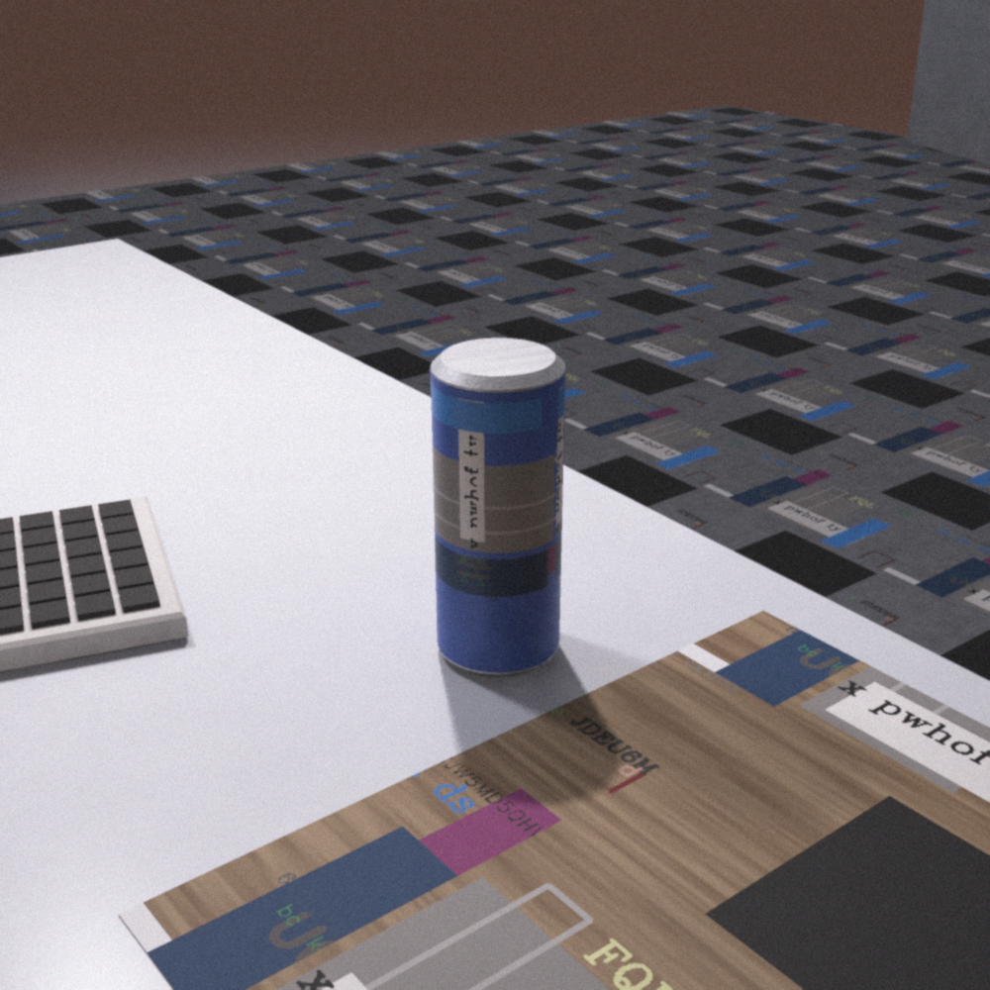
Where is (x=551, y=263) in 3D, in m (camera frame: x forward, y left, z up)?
(3.703, -0.161, 0.653)

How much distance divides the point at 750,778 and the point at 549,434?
0.150 metres

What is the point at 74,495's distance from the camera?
2.339 feet

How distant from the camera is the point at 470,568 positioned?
1.726ft

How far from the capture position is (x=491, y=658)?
1.777 feet

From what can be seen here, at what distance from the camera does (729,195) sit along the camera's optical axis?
14.730 feet

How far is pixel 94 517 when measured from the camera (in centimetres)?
65.0

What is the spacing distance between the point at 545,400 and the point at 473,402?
0.092ft

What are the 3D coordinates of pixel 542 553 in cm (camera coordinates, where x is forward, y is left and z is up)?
(52.8, -1.9, -2.4)

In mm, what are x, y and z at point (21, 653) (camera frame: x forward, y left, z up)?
(552, 199, -67)

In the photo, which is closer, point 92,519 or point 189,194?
point 92,519

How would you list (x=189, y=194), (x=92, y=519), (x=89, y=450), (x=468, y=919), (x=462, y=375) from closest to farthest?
(x=468, y=919)
(x=462, y=375)
(x=92, y=519)
(x=89, y=450)
(x=189, y=194)

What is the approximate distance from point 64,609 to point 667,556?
0.284 meters

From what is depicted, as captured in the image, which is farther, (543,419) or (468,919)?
(543,419)

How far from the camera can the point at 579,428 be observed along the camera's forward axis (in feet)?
8.531

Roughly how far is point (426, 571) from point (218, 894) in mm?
230

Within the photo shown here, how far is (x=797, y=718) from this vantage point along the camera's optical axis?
0.522 metres

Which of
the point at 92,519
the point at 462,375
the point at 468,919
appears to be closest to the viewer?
the point at 468,919

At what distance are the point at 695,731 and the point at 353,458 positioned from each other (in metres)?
0.312

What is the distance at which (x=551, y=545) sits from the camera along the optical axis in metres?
0.532

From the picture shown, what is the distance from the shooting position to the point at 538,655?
54.8 cm

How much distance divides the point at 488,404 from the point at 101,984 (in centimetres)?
23.7

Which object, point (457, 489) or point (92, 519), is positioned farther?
point (92, 519)
